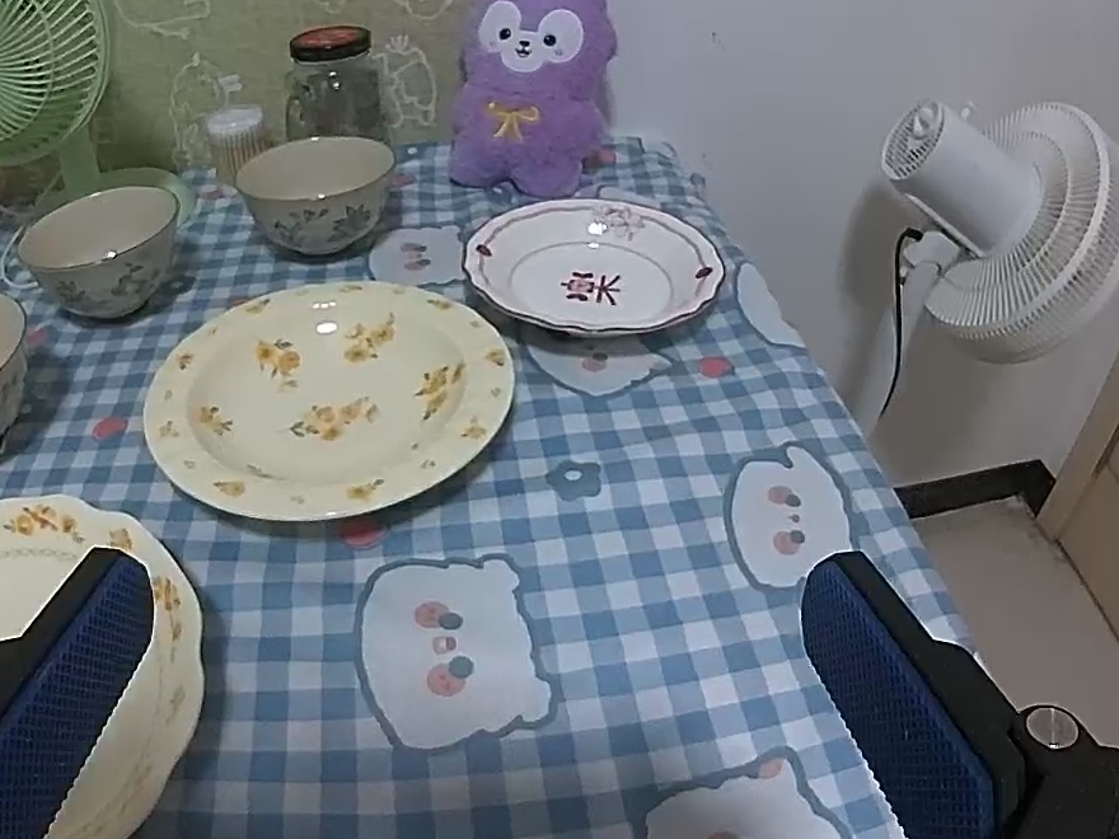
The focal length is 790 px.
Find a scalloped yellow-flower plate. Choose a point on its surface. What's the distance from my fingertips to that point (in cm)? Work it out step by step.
Where the fingertips would meet: pixel (482, 550), depth ~ 12.9 cm
Scalloped yellow-flower plate: pixel (337, 399), depth ~ 45.6 cm
Forward = object depth - fingertip depth = 45.6 - 12.9 = 32.7 cm
Right of the fingertips ~ -8.3 cm
Down from the fingertips ~ 0.2 cm
Total distance = sqrt(forward**2 + right**2 + down**2) = sqrt(32.7**2 + (-8.3)**2 + 0.2**2) = 33.7 cm
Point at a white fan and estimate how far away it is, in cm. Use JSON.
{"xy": [1029, 198], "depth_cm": 62.5}
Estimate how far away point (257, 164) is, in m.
0.603
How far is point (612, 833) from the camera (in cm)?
24.9
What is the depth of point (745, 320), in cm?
51.5
